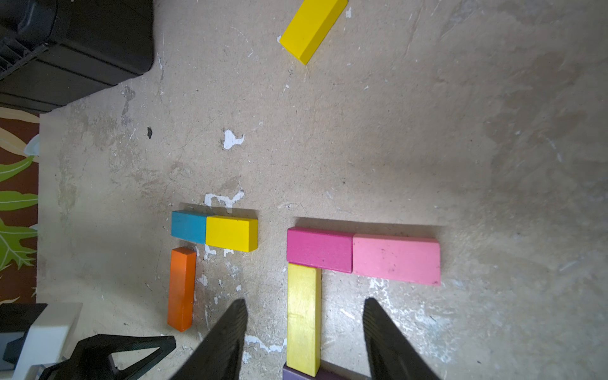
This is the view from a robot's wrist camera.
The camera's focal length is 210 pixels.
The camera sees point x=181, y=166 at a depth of 0.279 m.
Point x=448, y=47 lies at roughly 0.159 m from the camera.
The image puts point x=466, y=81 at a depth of 0.154 m.
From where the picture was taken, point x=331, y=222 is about 0.195 m away.
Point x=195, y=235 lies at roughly 0.248 m from the camera.
